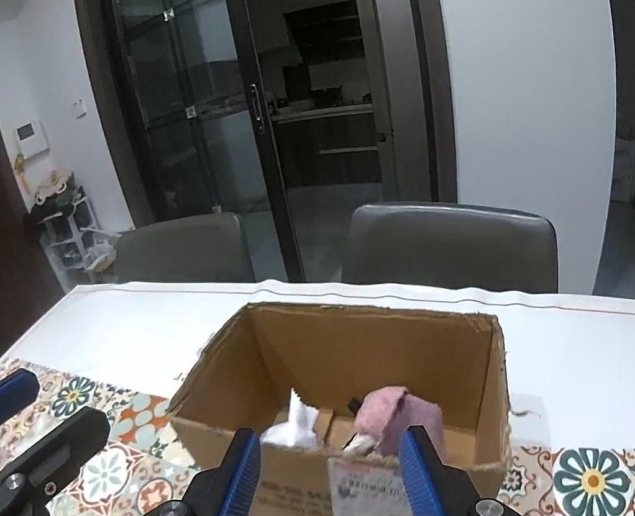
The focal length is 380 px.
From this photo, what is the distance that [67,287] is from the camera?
193.8 centimetres

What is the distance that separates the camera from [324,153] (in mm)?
3364

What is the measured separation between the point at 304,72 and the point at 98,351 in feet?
11.314

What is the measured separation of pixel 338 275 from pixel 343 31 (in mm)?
2361

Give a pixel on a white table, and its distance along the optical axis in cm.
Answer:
(603, 356), 38.8 cm

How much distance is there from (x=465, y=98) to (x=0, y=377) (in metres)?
1.504

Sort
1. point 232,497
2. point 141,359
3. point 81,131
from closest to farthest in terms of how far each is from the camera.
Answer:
1. point 232,497
2. point 141,359
3. point 81,131

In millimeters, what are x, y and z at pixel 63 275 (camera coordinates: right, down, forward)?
(-1494, 27, 1904)

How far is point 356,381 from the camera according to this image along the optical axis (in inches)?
13.94

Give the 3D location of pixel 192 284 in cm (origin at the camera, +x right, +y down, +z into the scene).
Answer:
(-25.6, 4.8, 75.6)

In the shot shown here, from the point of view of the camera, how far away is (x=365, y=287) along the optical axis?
627 mm

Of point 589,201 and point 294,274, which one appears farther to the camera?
point 294,274

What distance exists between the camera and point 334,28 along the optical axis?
3026mm

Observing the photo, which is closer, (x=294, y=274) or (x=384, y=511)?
(x=384, y=511)

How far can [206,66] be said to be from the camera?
146.9cm

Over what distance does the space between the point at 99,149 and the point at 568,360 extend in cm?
204.4

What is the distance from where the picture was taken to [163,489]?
33.5cm

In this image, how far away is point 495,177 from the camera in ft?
4.008
